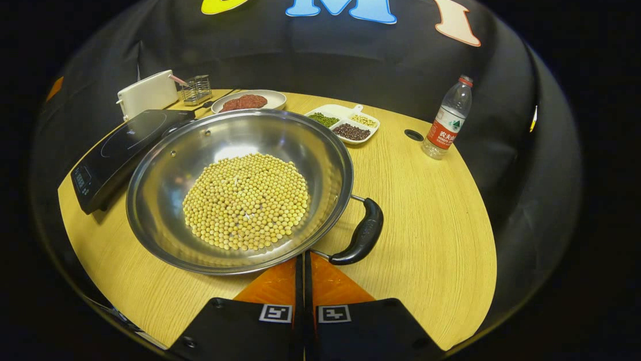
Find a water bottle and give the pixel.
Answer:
[447, 118]

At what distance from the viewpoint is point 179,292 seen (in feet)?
0.404

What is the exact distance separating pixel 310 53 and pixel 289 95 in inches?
7.24

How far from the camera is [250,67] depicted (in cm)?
52.8

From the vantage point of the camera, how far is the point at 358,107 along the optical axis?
1.528 ft

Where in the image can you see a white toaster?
[148,95]

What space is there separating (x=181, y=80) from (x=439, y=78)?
0.831 meters

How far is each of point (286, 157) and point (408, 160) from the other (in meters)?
0.246

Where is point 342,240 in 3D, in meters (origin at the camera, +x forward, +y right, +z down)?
(0.211, 0.027, 0.081)

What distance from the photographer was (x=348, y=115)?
1.422 ft

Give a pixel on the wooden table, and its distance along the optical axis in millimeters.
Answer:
(430, 224), 233 millimeters

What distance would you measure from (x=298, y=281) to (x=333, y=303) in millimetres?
30

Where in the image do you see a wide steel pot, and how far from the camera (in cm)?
(166, 196), 17.7 cm

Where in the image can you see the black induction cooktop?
(119,147)

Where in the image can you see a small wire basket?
[197,89]

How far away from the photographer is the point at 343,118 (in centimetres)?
41.1

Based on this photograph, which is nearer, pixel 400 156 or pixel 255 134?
pixel 255 134

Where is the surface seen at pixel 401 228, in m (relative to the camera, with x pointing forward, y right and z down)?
(0.227, 0.111, 0.074)

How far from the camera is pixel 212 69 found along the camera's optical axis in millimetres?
543

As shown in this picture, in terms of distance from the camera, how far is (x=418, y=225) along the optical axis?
0.763ft

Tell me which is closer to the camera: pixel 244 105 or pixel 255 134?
pixel 255 134

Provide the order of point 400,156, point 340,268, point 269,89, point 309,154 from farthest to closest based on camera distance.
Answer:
point 269,89
point 400,156
point 309,154
point 340,268

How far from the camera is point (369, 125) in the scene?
42.1cm
